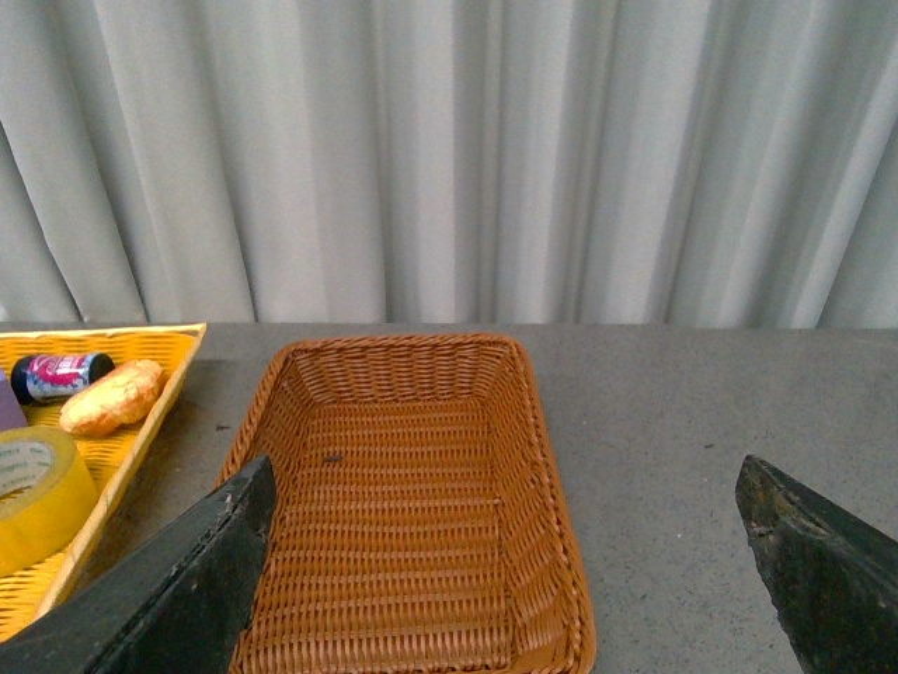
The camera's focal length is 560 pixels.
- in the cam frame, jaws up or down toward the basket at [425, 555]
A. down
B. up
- A
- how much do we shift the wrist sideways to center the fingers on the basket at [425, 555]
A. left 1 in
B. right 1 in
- A
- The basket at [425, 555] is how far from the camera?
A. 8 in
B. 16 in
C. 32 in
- B
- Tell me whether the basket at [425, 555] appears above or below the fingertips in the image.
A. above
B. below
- B
